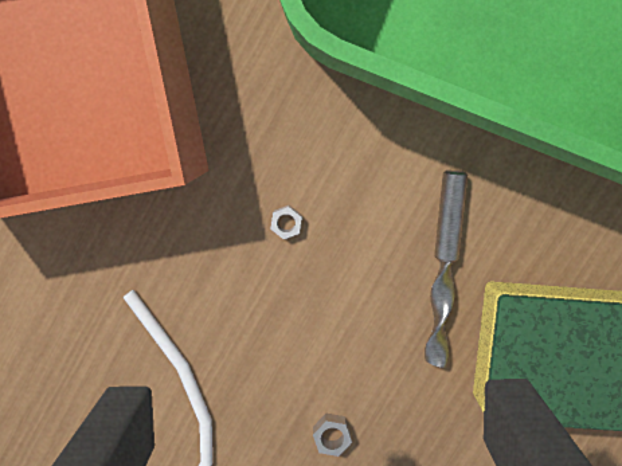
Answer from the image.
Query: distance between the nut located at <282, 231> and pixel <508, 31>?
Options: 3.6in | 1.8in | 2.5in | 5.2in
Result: 5.2in
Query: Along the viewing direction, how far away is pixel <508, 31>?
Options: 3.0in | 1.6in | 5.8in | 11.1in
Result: 11.1in
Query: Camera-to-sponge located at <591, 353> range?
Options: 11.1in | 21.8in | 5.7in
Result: 11.1in
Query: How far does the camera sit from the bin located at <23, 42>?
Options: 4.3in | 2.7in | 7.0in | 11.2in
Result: 11.2in
